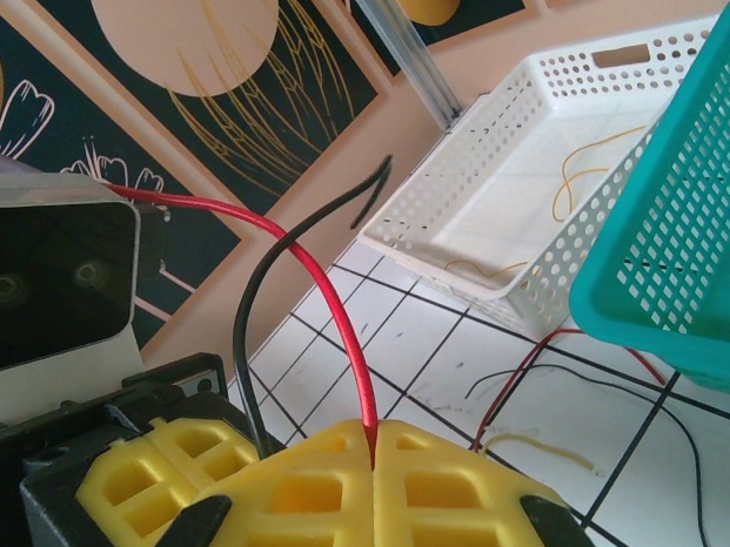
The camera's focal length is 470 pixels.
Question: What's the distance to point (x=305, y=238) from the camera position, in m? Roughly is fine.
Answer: 0.78 m

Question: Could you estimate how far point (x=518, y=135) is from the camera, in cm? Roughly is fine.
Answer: 62 cm

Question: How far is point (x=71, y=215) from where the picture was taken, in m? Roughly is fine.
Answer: 0.11 m

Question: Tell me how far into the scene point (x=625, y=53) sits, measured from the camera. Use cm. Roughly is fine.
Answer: 49 cm

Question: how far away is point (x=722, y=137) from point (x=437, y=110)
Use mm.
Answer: 587 mm

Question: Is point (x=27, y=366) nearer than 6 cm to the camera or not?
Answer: no

